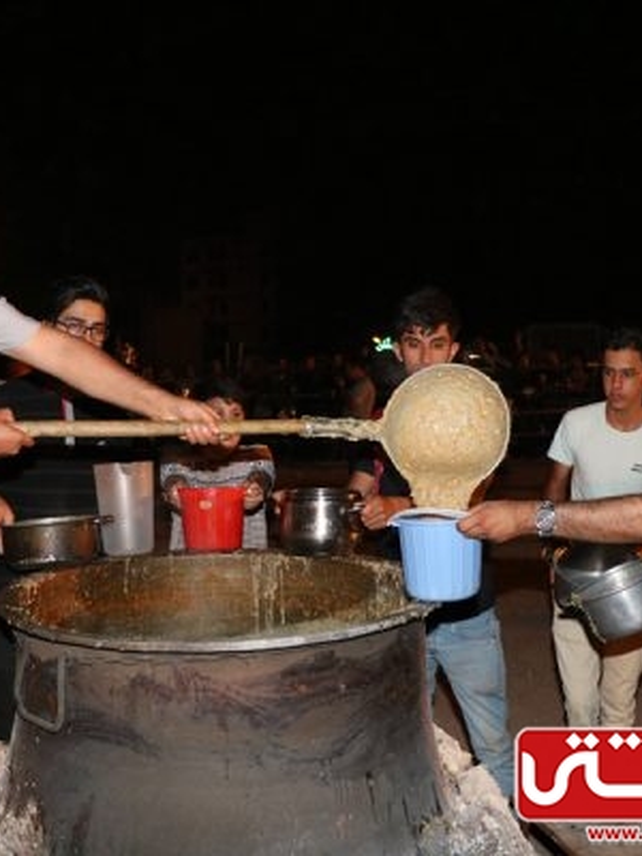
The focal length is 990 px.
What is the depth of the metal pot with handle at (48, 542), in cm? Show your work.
Edge pixels: (1, 548), (101, 536)
Actual size ≈ 32.5 cm
Size in the image = sqrt((101 - 1)^2 + (548 - 536)^2) = 101 px
Distance from the camera = focal length * actual size / size in the image = 990 * 32.5 / 101 = 318.6 cm
